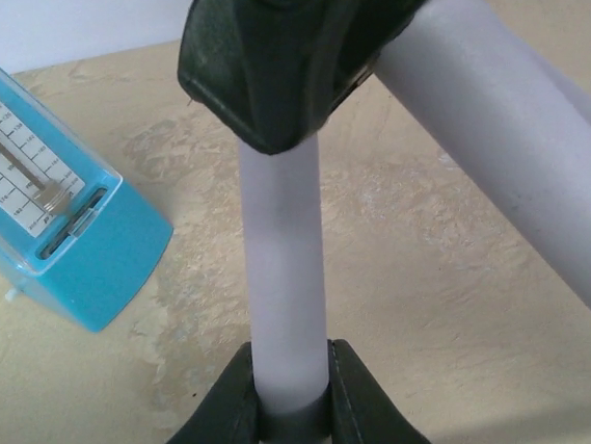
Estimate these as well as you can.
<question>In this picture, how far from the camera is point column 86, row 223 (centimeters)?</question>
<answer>Around 24.0 centimeters.</answer>
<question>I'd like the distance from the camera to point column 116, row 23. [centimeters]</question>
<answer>Around 45.0 centimeters.</answer>
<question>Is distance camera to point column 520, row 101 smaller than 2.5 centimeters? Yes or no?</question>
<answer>No.</answer>
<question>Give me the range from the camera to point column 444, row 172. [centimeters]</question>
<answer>Around 31.5 centimeters.</answer>
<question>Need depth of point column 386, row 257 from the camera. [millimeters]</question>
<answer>Around 278 millimeters.</answer>
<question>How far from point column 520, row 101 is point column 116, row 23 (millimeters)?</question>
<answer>Around 498 millimeters.</answer>
